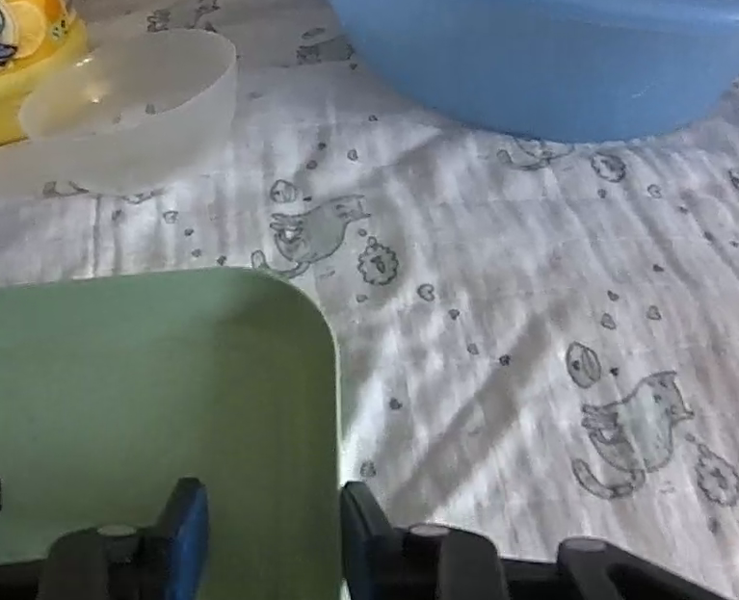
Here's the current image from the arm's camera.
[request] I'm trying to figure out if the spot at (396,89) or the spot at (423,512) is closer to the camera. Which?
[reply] spot at (423,512)
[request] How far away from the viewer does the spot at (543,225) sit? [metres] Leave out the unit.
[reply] 0.256
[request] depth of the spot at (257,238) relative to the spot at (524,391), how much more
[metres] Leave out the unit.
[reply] 0.047
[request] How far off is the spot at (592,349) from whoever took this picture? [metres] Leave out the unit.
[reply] 0.222
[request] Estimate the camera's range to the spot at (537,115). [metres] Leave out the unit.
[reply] 0.270
